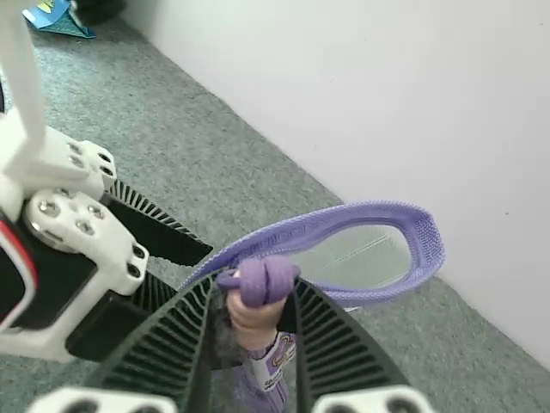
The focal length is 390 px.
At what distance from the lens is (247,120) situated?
1.889 ft

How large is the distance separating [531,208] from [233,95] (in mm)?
403

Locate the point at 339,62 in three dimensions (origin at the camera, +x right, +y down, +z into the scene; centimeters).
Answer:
(8.4, -17.0, 47.5)

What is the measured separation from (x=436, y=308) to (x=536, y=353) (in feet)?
0.444

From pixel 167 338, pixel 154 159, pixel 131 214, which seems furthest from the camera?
pixel 154 159

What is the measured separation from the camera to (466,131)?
1.444 ft

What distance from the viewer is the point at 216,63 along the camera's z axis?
55.8cm

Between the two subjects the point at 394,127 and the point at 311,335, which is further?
the point at 394,127

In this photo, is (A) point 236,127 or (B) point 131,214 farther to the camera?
(A) point 236,127

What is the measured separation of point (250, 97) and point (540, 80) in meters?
0.343

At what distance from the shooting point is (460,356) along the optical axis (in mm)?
426

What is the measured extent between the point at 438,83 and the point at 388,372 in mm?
420

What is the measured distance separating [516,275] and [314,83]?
33.7 cm

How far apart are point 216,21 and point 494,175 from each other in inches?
15.73

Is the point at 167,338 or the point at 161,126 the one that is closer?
the point at 167,338

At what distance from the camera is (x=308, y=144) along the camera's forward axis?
0.545 metres

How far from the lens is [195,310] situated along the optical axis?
0.108m

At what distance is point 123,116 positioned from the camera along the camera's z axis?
1.585 feet

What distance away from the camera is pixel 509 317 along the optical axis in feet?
1.560

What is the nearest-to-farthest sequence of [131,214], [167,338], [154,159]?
[167,338] < [131,214] < [154,159]

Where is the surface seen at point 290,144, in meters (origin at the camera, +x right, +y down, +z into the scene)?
(0.028, -0.083, 0.559)

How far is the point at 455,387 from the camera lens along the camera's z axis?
0.394 meters

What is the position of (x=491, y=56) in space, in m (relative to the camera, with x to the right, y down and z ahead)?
(0.224, -0.149, 0.397)
